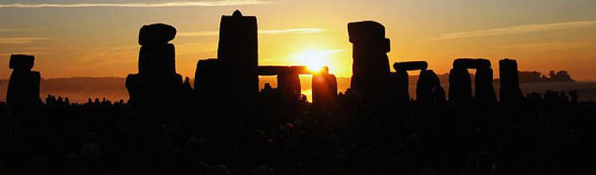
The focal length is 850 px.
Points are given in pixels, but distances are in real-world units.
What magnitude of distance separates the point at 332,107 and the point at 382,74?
387 inches

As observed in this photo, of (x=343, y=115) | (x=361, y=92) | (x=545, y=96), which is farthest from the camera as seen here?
(x=361, y=92)

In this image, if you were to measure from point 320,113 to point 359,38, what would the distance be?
12.8 m

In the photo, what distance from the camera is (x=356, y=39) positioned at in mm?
35125

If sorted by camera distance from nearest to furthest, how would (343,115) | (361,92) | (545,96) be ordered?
(343,115) < (545,96) < (361,92)

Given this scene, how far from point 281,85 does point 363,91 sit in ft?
16.5

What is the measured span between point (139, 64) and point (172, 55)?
1.14m

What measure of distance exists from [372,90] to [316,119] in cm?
1473

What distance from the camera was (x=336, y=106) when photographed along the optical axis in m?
25.9

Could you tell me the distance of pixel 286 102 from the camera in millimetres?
24484

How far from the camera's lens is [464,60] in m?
36.6

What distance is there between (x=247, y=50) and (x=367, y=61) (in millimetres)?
8299

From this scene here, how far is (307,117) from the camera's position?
853 inches

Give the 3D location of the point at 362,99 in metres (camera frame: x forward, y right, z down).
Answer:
(28.80, 2.18, 0.40)

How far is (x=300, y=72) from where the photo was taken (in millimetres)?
39094

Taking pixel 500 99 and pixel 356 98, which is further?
pixel 500 99

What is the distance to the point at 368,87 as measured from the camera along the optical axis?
3488 cm

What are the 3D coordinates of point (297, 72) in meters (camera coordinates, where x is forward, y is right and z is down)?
(39.19, -0.02, -0.68)

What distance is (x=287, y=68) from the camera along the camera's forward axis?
39.0 m

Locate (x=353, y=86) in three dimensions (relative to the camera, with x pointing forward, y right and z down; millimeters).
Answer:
(35656, 2315, -29)

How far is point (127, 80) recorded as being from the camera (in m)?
27.3

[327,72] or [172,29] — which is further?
[327,72]
